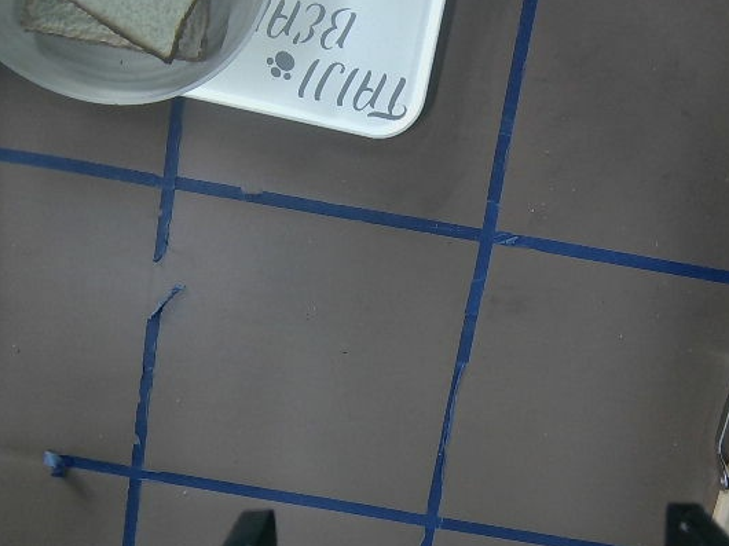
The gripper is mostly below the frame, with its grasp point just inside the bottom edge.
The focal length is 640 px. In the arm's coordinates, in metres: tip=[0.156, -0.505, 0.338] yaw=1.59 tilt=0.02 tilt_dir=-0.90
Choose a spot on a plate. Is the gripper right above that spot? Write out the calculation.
Plate: at (143, 87)
Spot straight below the gripper: (442, 319)
Error right in the picture ≈ -0.189 m
Error up in the picture ≈ 0.164 m
Picture right, in the arm's axes = (cos(yaw), sin(yaw)) = (cos(1.59), sin(1.59)) = (-0.019, 1.000)
Picture up, in the arm's axes = (-sin(yaw), cos(yaw)) = (-1.000, -0.019)
Move = error right × picture right + error up × picture up = -0.189 × (-0.019, 1.000) + 0.164 × (-1.000, -0.019) = (-0.160, -0.192) m
New position = tip + move = (0.156, -0.505) + (-0.160, -0.192) = (-0.004, -0.697) m
Distance to move = √((-0.160)² + (-0.192)²) = 0.250 m
Lined up (within 0.02 m)? 0.250 ≥ 0.02, so no
